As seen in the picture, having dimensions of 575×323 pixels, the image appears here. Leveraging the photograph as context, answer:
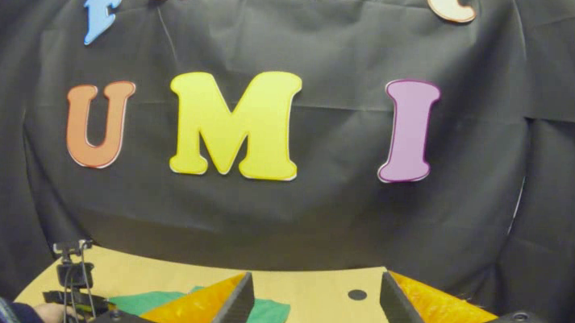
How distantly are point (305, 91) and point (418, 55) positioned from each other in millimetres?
355

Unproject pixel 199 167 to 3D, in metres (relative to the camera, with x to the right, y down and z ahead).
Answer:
(-0.234, 0.019, 0.657)

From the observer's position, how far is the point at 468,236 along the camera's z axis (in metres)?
0.630

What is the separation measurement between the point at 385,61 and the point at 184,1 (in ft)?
2.140

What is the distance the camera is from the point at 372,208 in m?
0.672

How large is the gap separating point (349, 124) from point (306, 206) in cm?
26.6

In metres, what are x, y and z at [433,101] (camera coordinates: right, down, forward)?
(0.383, -0.183, 0.588)

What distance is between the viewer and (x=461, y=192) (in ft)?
2.074

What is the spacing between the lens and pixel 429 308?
0.084 meters

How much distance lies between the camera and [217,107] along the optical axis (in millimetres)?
641

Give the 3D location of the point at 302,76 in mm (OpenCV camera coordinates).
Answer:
(33, -248, 633)

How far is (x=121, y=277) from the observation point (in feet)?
1.883

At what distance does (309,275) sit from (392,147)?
496 mm

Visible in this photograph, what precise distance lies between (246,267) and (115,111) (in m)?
0.672

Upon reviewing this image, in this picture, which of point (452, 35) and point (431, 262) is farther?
point (431, 262)

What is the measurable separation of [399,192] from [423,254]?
269mm

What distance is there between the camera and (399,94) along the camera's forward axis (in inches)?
23.19

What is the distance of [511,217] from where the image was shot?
1.924 ft

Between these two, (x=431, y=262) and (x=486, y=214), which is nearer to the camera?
(x=486, y=214)

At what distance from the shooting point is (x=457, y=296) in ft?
2.124
